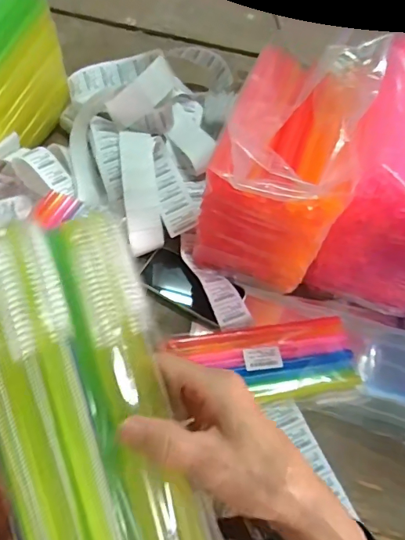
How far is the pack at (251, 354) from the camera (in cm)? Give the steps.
Endpoints: (167, 350), (343, 326)
Actual span ~ 24.3 cm
Span in the image = sqrt((343 - 167)**2 + (350 - 326)**2) = 178 px
Focal length ~ 440 px
Depth = focal length * actual span / span in the image = 440 * 24.3 / 178 = 60.1 cm
